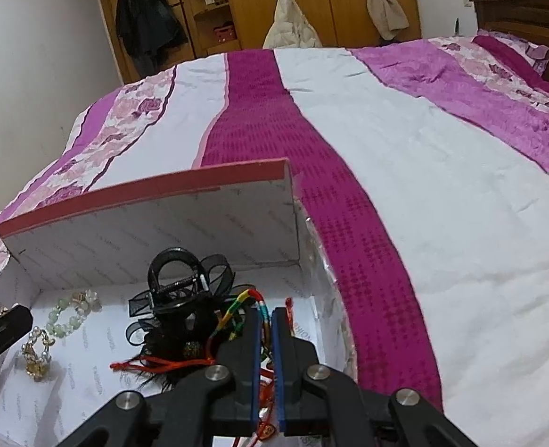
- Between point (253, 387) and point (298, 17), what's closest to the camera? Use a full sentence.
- For point (253, 387) versus point (298, 17), closer to the camera is point (253, 387).
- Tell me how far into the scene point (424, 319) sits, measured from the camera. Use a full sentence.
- Point (424, 319) appears at a camera distance of 14.4 cm.
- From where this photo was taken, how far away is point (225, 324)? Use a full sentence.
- The distance from the camera to point (225, 324) is 14.2 cm.
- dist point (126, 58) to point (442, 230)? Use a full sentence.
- As the crow flies, point (126, 58) to point (442, 230) is 338.5 cm.
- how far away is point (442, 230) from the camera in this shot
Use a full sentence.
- Point (442, 230) sits 19.9 cm from the camera.
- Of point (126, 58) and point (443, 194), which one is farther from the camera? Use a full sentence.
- Comparing how far point (443, 194) and point (126, 58) are from the camera, the farther is point (126, 58).
